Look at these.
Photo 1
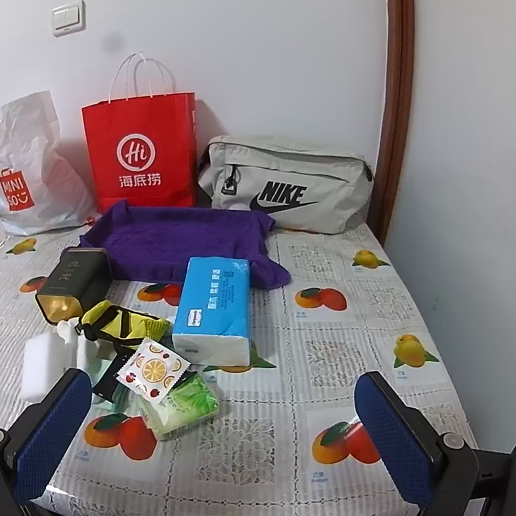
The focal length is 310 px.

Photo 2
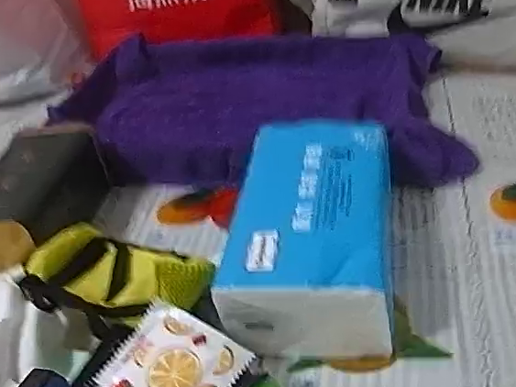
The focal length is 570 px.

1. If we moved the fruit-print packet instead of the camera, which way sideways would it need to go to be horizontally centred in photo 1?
right
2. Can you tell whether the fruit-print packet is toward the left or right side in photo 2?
left
